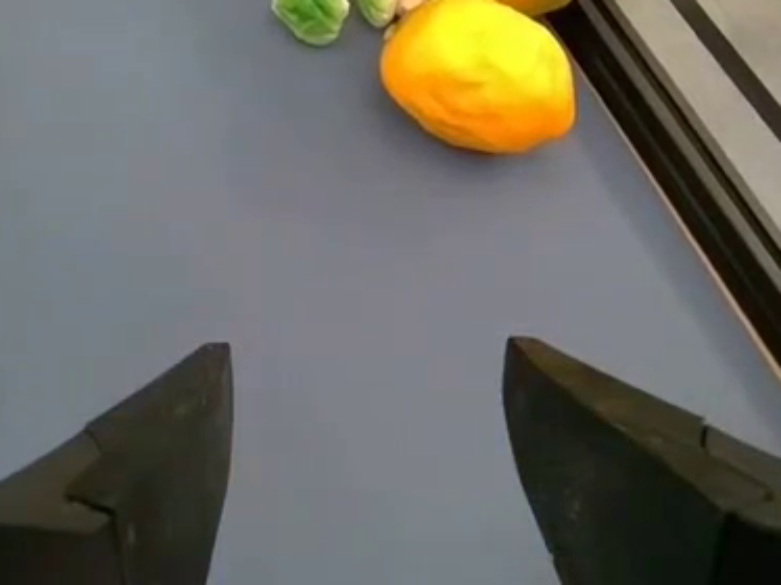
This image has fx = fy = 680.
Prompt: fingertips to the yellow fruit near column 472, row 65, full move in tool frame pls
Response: Right: 54 mm / up: 36 mm / forward: 160 mm

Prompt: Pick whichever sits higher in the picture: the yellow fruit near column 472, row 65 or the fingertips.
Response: The yellow fruit near column 472, row 65

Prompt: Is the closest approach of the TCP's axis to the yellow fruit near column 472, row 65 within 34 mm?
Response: No

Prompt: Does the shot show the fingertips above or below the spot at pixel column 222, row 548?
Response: Above

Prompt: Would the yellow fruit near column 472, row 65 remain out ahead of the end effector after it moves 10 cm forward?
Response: Yes

